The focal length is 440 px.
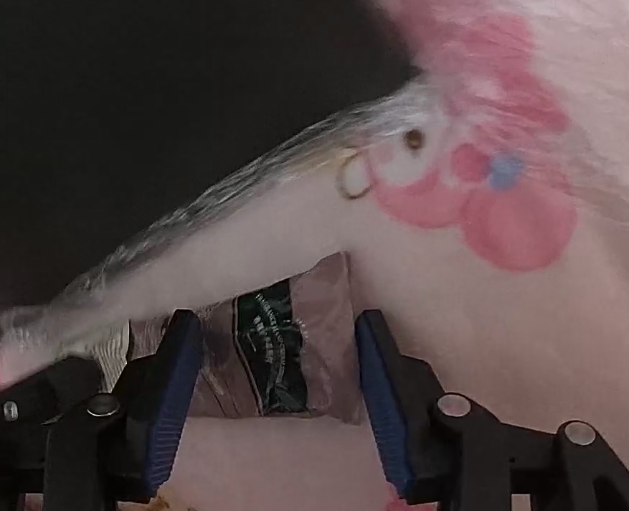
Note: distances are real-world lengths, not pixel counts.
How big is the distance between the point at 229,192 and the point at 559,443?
122mm

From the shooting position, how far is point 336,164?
132 mm

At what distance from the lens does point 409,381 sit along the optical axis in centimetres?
9.2

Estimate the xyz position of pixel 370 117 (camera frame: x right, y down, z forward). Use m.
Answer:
(0.017, -0.041, 0.127)

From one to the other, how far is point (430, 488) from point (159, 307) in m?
0.124

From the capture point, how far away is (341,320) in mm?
118

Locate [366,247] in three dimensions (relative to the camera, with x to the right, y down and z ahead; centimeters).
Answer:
(1.5, -0.2, 12.7)

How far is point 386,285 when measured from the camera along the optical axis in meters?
0.124

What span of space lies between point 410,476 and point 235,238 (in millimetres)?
99

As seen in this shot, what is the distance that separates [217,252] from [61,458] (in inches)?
3.82

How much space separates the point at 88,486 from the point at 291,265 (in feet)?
0.301

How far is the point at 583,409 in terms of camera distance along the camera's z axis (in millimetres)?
95

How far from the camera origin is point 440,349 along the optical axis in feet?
0.379

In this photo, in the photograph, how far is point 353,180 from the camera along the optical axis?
0.129 m

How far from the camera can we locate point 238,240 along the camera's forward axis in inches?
5.78

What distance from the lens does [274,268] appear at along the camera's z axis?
140 millimetres

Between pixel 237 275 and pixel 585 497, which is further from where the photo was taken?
pixel 237 275

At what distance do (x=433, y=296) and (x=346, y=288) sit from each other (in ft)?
0.078

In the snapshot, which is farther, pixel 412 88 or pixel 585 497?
pixel 412 88

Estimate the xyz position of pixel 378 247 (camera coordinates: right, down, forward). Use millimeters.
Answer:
(18, -2, 125)
